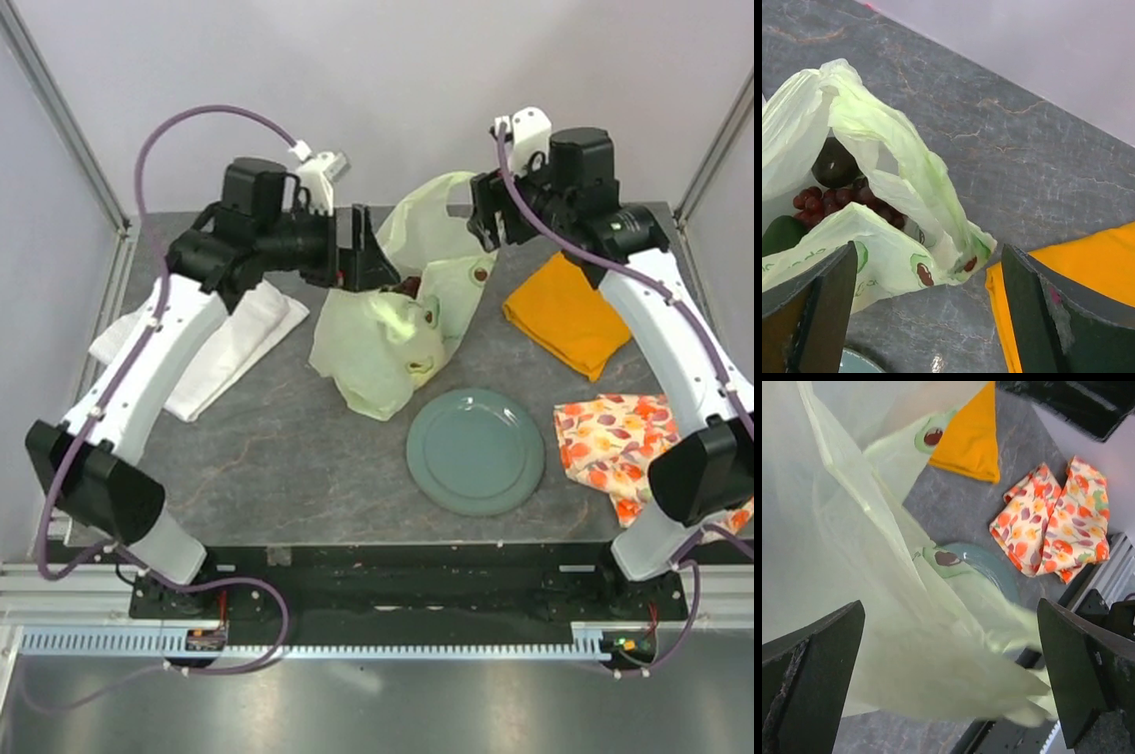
How far away is the plastic bag at (866, 256) from the hand's fingertips?
=> 17.9 cm
Looking at this frame, how far are the fingertips from the dark round fruit at (836, 163)?
=> 28.9 cm
